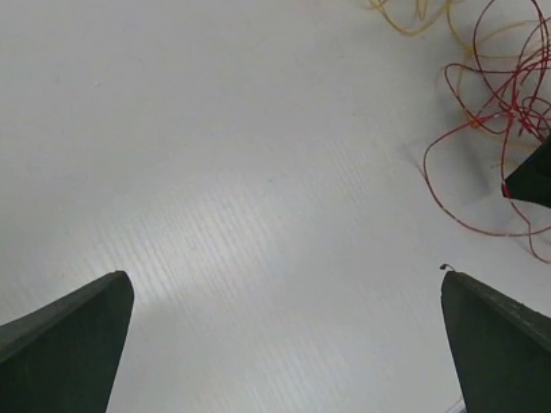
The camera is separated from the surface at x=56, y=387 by 4 in.
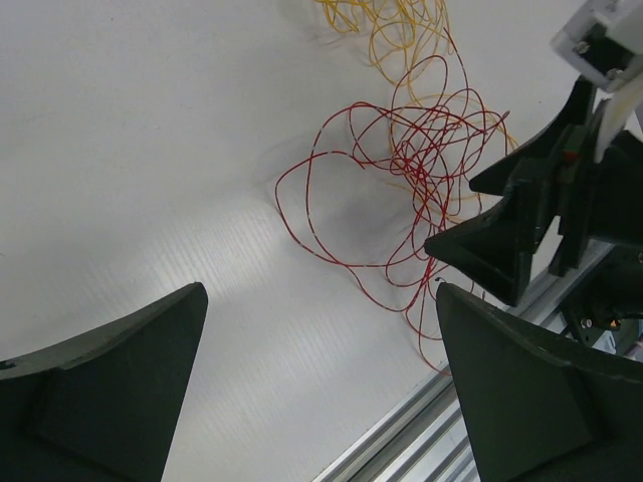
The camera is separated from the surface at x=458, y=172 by 17 in.
